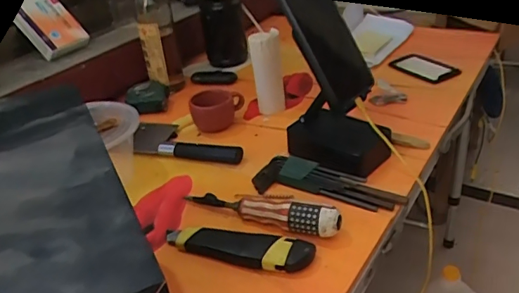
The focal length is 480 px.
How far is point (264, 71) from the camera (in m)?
0.718
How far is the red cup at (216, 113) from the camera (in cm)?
71.6
